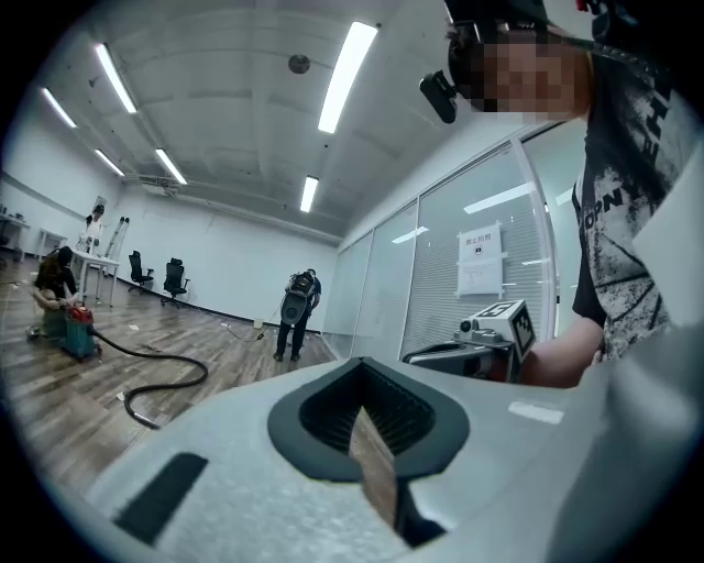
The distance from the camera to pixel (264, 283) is 13.5 ft.
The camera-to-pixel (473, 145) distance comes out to 3.5 ft.
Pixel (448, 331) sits 3.6 ft from the camera.
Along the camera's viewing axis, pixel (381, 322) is 6.4 ft out.
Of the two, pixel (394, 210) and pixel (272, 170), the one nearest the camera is pixel (394, 210).
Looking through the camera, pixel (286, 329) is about 7.9 ft away.
